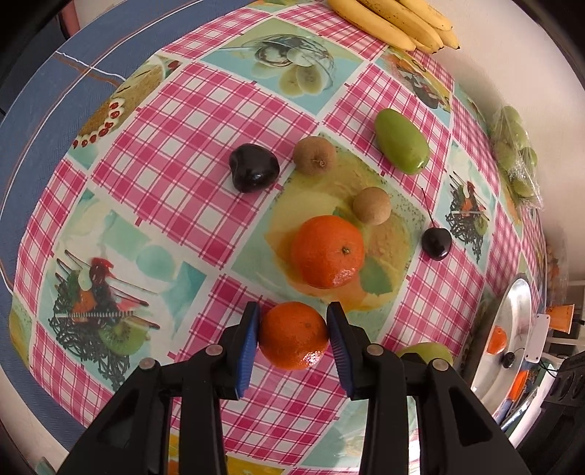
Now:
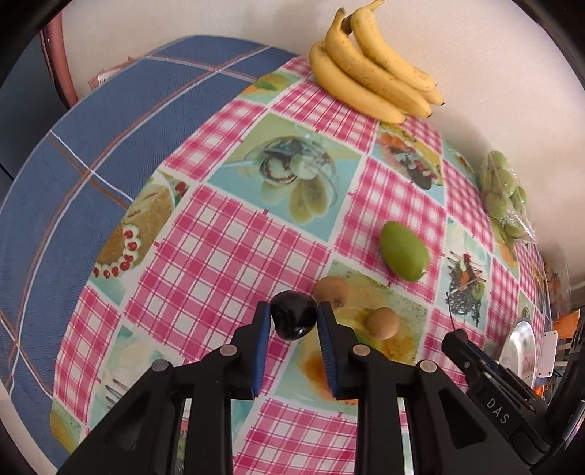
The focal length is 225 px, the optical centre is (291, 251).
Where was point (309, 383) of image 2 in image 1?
[276, 262]
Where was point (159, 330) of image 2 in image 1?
[119, 188]
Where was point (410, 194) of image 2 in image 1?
[412, 104]
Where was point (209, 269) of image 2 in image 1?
[185, 126]
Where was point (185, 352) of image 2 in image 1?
[140, 210]
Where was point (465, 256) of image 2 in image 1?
[469, 184]
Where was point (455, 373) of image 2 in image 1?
[451, 307]
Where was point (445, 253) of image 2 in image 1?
[448, 171]
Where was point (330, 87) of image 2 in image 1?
[340, 8]
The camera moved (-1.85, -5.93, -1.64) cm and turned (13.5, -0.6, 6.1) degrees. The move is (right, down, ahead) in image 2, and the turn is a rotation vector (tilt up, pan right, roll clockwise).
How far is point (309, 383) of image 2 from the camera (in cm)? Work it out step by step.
Match in image 1: (276, 262)
Lens distortion: too large to triangulate
Depth ≈ 14.6 cm
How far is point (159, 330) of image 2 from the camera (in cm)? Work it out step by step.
Match in image 1: (119, 188)
Lens distortion: too large to triangulate
Depth ≈ 13.4 cm
